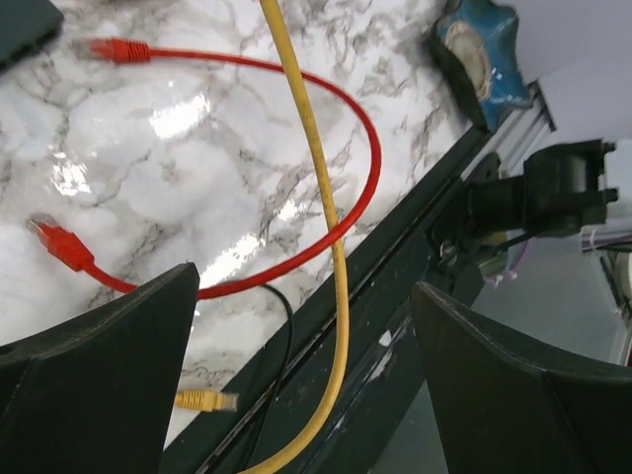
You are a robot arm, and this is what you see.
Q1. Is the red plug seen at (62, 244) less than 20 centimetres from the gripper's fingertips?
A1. yes

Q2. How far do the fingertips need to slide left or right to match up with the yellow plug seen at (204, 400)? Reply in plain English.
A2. Something like 6.8 centimetres left.

